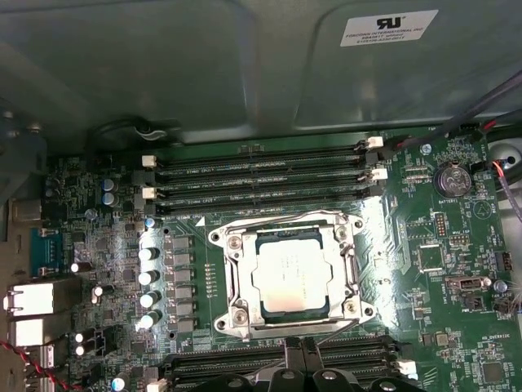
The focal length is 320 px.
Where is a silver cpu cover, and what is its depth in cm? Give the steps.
Pixel: (237, 273)
Edge pixels: (226, 282), (355, 268)
Apparent size = sqrt((355 - 226)^2 + (282 - 268)^2) = 130 px
Actual size: about 8.2 cm
Depth = focal length * actual size / apparent size = 320 * 8.2 / 130 = 20.2 cm
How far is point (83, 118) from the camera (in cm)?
17.0
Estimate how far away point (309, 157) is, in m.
0.216
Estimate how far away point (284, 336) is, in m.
0.202
